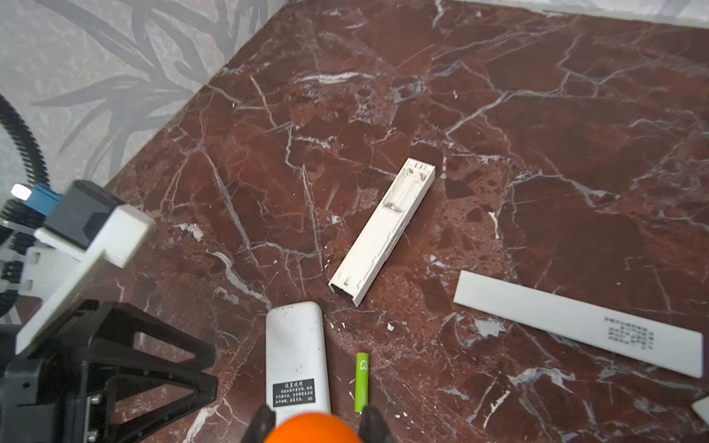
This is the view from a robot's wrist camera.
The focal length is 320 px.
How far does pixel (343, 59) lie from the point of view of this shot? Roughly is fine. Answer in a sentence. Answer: Pixel (343, 59) sits about 487 mm away.
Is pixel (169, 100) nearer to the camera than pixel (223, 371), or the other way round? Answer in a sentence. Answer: The nearer one is pixel (223, 371).
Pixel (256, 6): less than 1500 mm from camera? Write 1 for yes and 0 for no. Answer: 1
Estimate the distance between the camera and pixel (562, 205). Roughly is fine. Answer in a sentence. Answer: I'd estimate 312 mm.
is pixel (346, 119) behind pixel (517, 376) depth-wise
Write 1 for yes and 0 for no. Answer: 1
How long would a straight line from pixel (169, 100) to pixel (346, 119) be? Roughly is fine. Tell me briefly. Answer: Somewhere around 387 mm.
